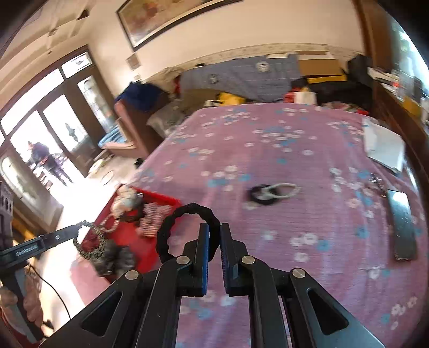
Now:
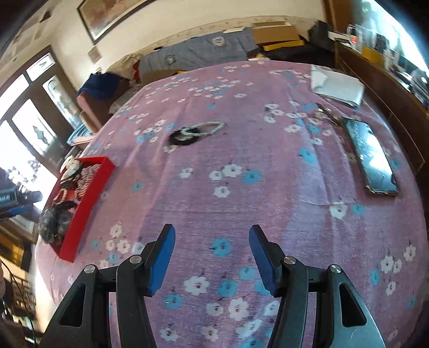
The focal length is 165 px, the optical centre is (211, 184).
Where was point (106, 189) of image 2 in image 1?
[177, 234]
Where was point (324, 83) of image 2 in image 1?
[376, 146]
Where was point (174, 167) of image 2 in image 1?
[258, 228]
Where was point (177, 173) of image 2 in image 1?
[262, 235]
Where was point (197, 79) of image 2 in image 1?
[258, 119]
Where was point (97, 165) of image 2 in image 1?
[168, 207]
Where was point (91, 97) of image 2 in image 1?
[130, 106]
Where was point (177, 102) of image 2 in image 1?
[245, 146]
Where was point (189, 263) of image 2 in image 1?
hidden
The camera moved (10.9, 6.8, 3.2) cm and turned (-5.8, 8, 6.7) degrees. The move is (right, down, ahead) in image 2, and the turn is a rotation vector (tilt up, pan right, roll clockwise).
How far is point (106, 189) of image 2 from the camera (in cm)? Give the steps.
Same point in image 1: (177, 234)
Lens distortion: too large to triangulate
Depth by eye ~ 28.5 cm
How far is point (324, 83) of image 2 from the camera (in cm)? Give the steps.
Same point in image 1: (376, 146)
Lens distortion: too large to triangulate
Depth by eye ~ 28.5 cm
